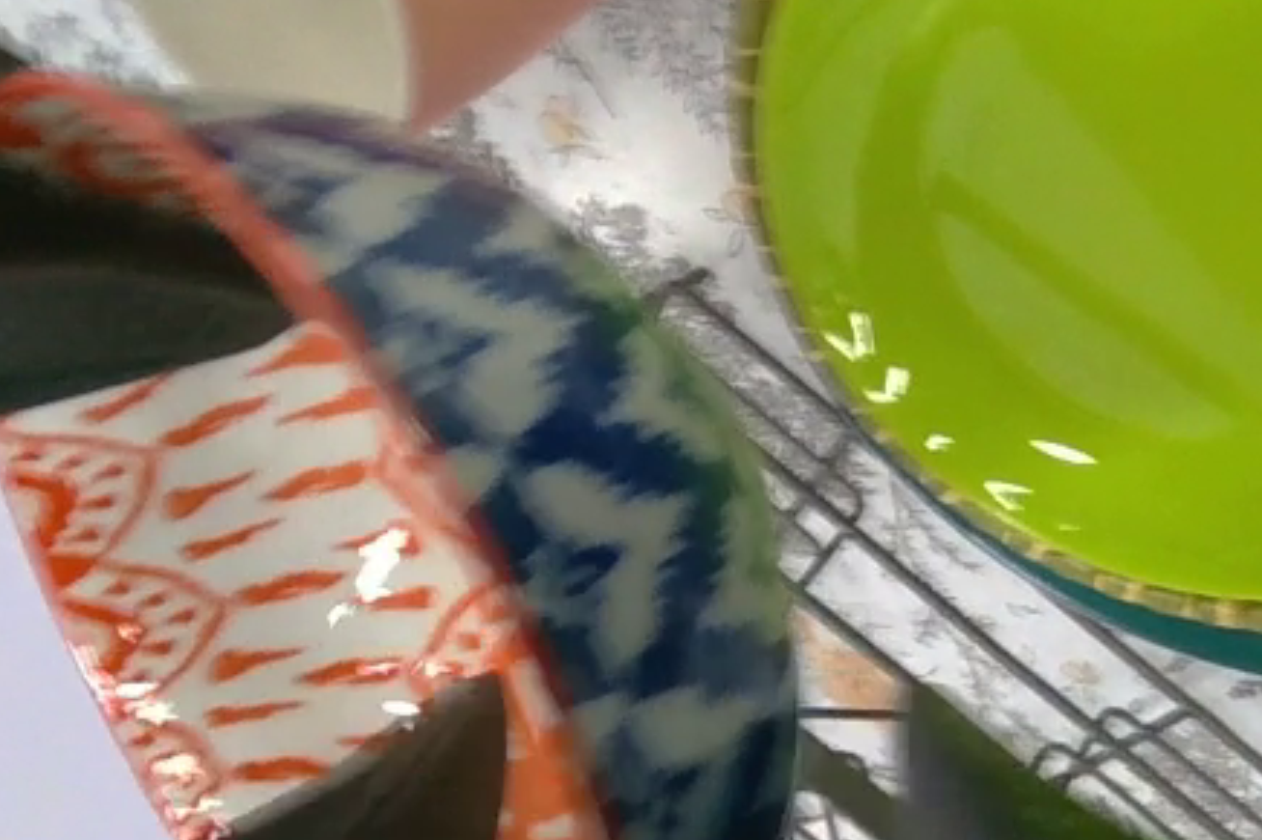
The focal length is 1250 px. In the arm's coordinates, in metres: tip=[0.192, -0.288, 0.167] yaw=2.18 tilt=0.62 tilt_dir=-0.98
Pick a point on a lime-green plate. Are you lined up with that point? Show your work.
Lime-green plate: pixel (1237, 152)
Where the gripper would land if it went straight down: (1126, 213)
Error right in the picture ≈ 0.014 m
Error up in the picture ≈ 0.017 m
Picture right, in the arm's axes = (cos(yaw), sin(yaw)) = (cos(2.18), sin(2.18)) = (-0.572, 0.820)
Picture up, in the arm's axes = (-sin(yaw), cos(yaw)) = (-0.820, -0.572)
Move = error right × picture right + error up × picture up = 0.014 × (-0.572, 0.820) + 0.017 × (-0.820, -0.572) = (-0.022, 0.002) m
New position = tip + move = (0.192, -0.288) + (-0.022, 0.002) = (0.170, -0.286) m
Length of the move = √((-0.022)² + 0.002²) = 0.022 m
Lined up (within 0.02 m)? 0.022 ≥ 0.02, so no
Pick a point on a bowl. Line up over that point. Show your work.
Bowl: pixel (325, 534)
Where the gripper would land if it went straight down: (1126, 213)
Error right in the picture ≈ -0.058 m
Error up in the picture ≈ -0.001 m
Picture right, in the arm's axes = (cos(yaw), sin(yaw)) = (cos(2.18), sin(2.18)) = (-0.572, 0.820)
Picture up, in the arm's axes = (-sin(yaw), cos(yaw)) = (-0.820, -0.572)
Move = error right × picture right + error up × picture up = -0.058 × (-0.572, 0.820) + (-0.001) × (-0.820, -0.572) = (0.034, -0.047) m
New position = tip + move = (0.192, -0.288) + (0.034, -0.047) = (0.226, -0.335) m
Length of the move = √(0.034² + (-0.047)²) = 0.058 m
Already lined up (within 0.02 m)? 0.058 ≥ 0.02, so no
